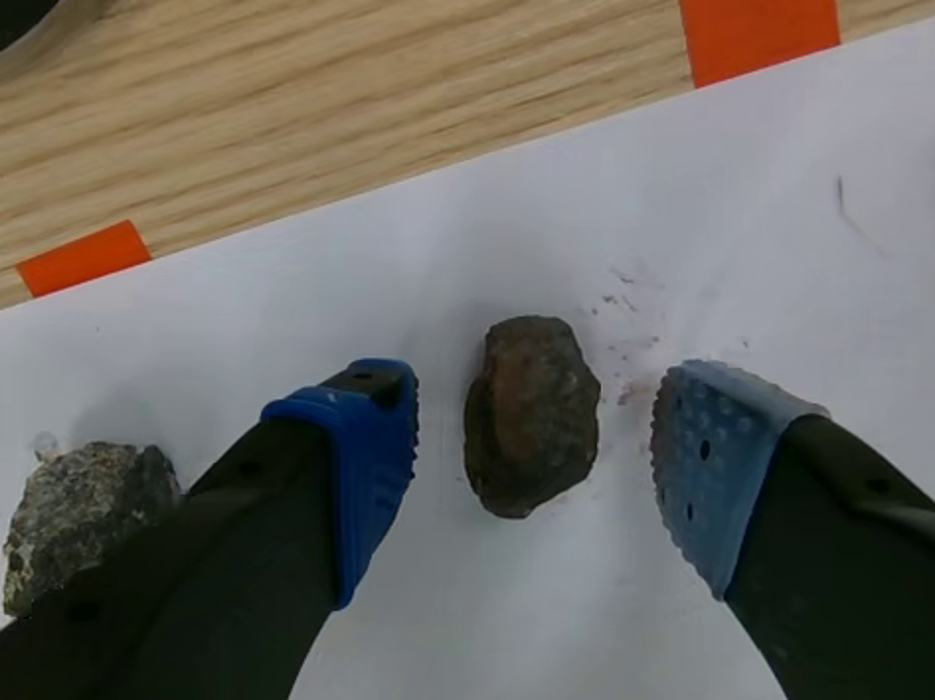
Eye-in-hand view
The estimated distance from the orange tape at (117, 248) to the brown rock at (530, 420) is 6.5 centimetres.
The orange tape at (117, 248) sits 11.4 centimetres from the camera.
